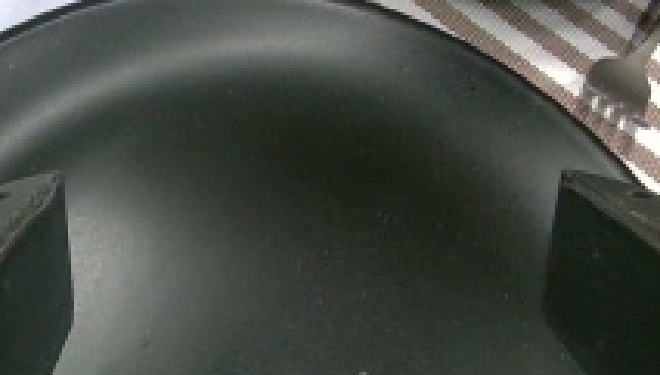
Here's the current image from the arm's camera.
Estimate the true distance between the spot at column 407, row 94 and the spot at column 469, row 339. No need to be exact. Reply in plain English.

It's about 7 centimeters.

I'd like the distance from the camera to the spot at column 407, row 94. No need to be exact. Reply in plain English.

Its depth is about 19 centimeters.

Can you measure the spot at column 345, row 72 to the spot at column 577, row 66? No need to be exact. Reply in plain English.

11 centimeters or so.

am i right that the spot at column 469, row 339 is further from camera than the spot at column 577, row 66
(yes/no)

no

